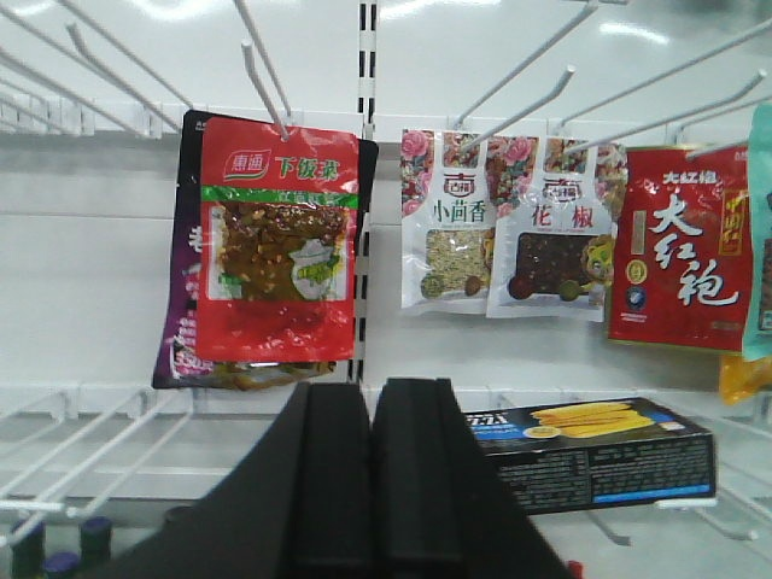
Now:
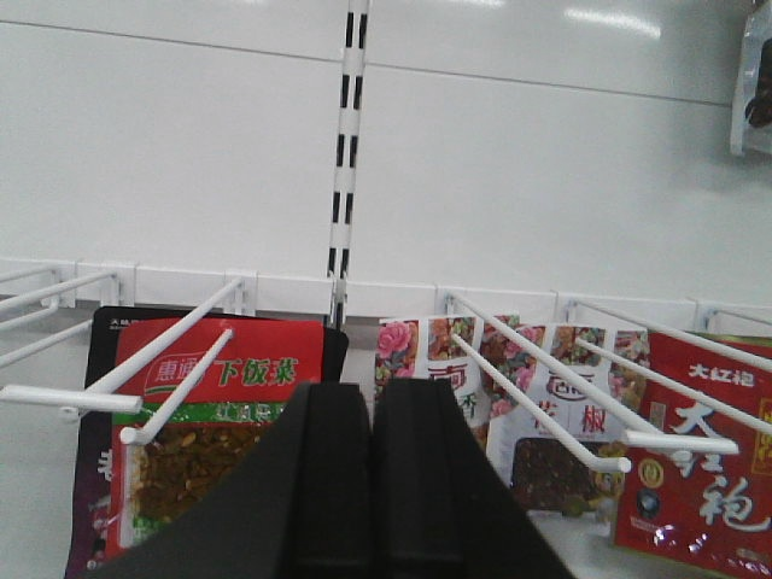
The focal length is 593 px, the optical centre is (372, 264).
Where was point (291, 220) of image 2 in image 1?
[326, 70]
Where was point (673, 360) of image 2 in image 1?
[649, 171]
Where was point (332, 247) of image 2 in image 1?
[360, 97]
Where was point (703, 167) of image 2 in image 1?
[665, 15]
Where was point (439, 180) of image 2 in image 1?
[445, 34]
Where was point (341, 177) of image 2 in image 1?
[365, 39]
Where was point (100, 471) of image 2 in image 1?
[191, 244]
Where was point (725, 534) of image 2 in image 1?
[701, 311]
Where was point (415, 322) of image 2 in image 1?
[431, 133]
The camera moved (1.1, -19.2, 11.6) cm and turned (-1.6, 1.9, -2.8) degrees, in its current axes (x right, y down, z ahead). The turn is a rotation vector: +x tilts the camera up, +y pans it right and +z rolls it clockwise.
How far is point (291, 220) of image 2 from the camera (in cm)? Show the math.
Same point in image 1: (326, 70)
Lens distortion: small
Without the rotation = (326, 70) rotated by (1.6, -1.9, 2.8) degrees = (316, 48)
Disparity in y = 48 - 220 = -172 px
Pixels from centre = 48 - 264 = -216 px
Depth = (focal length · move down - pixels from centre · move ahead) / disparity = (593 · (-19.2) - (-216) · 11.6) / (-172) = (-11385.6 - (-2505.6)) / (-172) = -8880 / (-172) = 51.6 cm
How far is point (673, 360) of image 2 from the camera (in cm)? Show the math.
Same point in image 1: (649, 171)
Lens distortion: small
Without the rotation = (649, 171) rotated by (1.6, -1.9, 2.8) degrees = (631, 169)
Disparity in y = 169 - 360 = -191 px
Pixels from centre = 169 - 264 = -95 px
Depth = (focal length · move down - pixels from centre · move ahead) / disparity = (593 · (-19.2) - (-95) · 11.6) / (-191) = (-11385.6 - (-1102)) / (-191) = -10283.6 / (-191) = 53.8 cm
